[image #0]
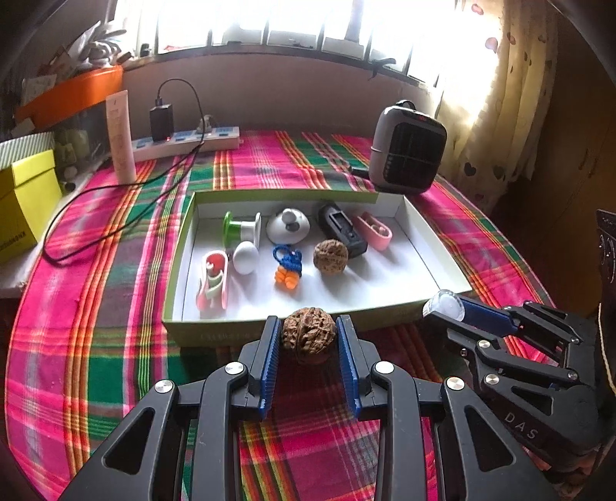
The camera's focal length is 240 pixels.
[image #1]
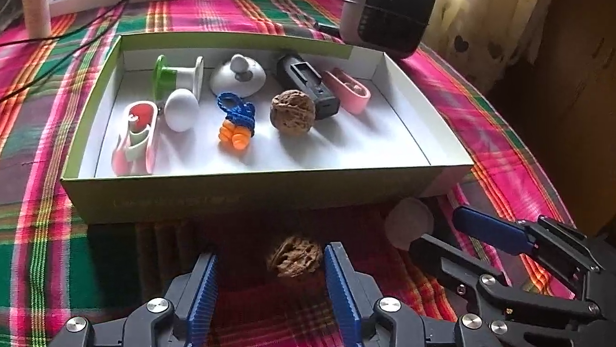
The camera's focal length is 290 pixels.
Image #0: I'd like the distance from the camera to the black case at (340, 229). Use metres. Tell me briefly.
About 0.222 meters.
